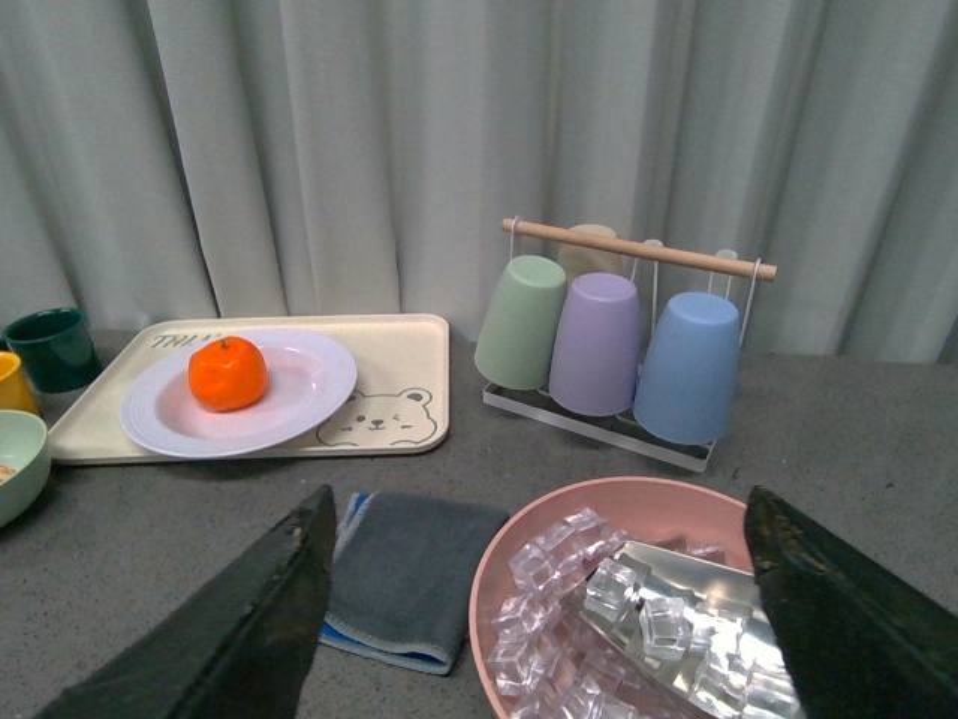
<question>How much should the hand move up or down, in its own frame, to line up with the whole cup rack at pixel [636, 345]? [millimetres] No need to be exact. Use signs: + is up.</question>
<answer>-166</answer>
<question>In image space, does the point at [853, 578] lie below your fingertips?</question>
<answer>yes</answer>
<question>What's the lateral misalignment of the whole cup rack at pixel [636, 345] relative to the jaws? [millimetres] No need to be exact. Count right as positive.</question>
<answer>123</answer>
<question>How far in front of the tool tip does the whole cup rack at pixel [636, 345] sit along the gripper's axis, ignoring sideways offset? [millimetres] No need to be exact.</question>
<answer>368</answer>
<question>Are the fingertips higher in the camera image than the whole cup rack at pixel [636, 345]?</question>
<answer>no</answer>
